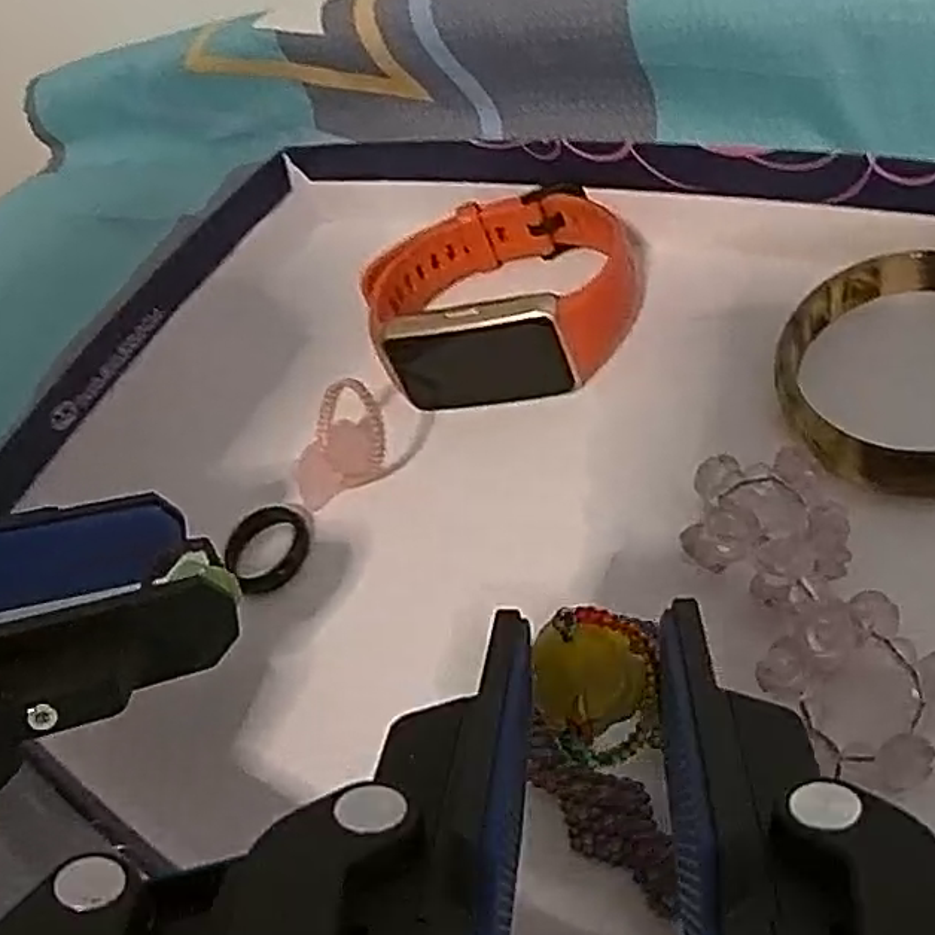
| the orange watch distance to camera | 19.5 cm |
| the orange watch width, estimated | 6.3 cm |
